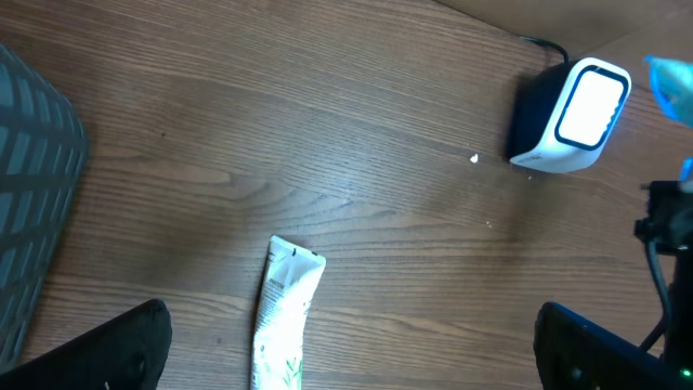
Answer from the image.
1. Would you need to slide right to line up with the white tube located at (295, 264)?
no
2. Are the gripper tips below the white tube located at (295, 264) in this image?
yes
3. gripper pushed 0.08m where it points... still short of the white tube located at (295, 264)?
yes
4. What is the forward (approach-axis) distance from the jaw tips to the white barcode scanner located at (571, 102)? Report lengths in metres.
about 0.318m
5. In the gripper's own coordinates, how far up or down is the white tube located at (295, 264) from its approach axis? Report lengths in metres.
down by 0.134m
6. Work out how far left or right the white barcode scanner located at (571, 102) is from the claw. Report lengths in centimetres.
right by 24.4cm
